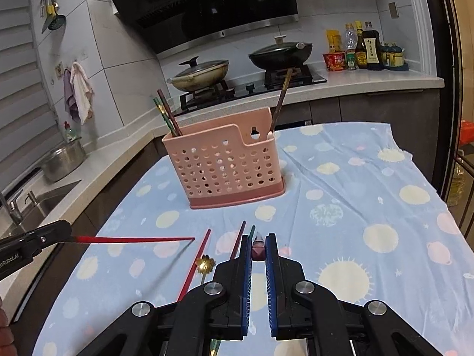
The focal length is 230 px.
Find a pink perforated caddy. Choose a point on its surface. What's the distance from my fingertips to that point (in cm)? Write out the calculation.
Where the fingertips would meet: pixel (261, 250), depth ≈ 12.9 cm
Pink perforated caddy: pixel (223, 165), depth ≈ 38.7 cm
Ahead = object depth - fingertip depth = 38.7 - 12.9 = 25.8 cm
Right of the fingertips ≈ -6.1 cm
Down from the fingertips ≈ -6.9 cm
Distance = sqrt(ahead^2 + right^2 + down^2) = sqrt(25.8^2 + (-6.1)^2 + (-6.9)^2) = 27.4 cm
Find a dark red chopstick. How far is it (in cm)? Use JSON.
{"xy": [202, 247], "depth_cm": 34.5}
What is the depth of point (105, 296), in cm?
28.5
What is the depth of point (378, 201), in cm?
33.9
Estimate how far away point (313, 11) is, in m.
1.09
